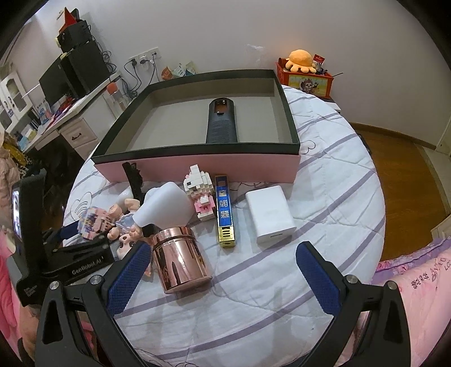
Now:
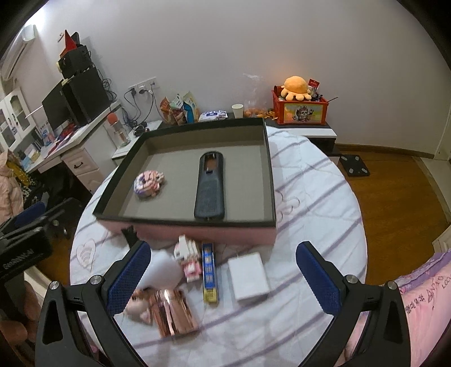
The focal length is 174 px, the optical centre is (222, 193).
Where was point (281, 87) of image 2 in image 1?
[286, 60]
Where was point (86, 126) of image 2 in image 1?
[85, 97]
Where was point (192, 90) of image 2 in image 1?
[194, 60]
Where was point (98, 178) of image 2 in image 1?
hidden
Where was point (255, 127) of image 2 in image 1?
[265, 80]
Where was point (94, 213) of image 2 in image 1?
[93, 156]
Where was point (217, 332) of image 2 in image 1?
[234, 284]
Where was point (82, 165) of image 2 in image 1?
[80, 136]
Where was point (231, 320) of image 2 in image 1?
[251, 267]
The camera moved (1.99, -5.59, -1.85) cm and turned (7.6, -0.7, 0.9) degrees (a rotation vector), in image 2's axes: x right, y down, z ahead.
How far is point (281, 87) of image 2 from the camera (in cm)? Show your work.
In image 1: (286, 60)
Lens distortion: too large to triangulate
Estimated depth ≈ 89.6 cm
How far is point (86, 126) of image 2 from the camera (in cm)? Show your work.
In image 1: (85, 97)
Lens distortion: too large to triangulate
Estimated depth ≈ 82.1 cm
